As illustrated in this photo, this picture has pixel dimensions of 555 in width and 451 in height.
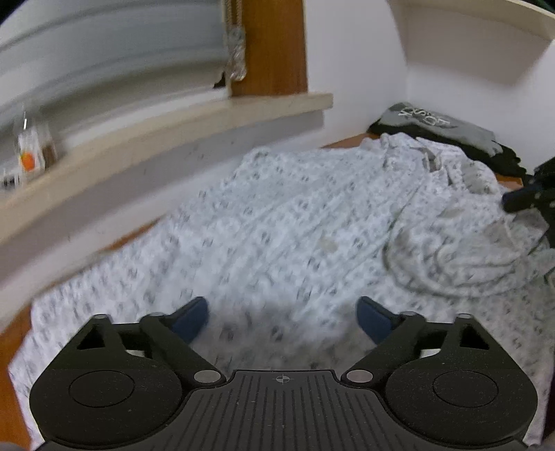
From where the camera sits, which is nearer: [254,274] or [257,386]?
[257,386]

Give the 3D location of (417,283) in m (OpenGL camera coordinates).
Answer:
(0.103, -0.036, -0.181)

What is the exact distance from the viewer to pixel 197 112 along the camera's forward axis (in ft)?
0.901

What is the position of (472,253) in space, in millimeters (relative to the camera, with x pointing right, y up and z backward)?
(175, -15, -198)

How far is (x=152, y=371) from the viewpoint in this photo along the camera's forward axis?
2.27 inches

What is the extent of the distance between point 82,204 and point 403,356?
0.988 ft

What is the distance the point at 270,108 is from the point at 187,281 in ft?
0.813

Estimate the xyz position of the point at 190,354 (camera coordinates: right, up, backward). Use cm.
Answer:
(-2.8, -3.5, -7.0)

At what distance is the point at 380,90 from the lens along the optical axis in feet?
1.955

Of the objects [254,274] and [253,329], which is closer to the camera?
[253,329]

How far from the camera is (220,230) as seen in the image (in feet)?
0.802

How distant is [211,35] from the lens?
0.977 ft

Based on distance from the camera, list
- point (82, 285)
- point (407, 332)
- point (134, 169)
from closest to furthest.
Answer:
1. point (407, 332)
2. point (82, 285)
3. point (134, 169)

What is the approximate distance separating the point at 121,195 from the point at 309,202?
8.28 inches

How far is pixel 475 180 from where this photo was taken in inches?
12.67

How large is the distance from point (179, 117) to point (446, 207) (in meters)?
0.337

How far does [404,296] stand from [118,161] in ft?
0.878

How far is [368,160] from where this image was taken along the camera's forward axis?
0.369 meters

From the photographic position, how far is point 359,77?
50.3cm

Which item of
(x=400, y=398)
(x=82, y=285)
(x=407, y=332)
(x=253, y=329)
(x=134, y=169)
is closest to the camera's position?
(x=400, y=398)

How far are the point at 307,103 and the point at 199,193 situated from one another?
21.3 centimetres

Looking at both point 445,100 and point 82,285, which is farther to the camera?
point 445,100

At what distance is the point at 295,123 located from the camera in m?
0.413
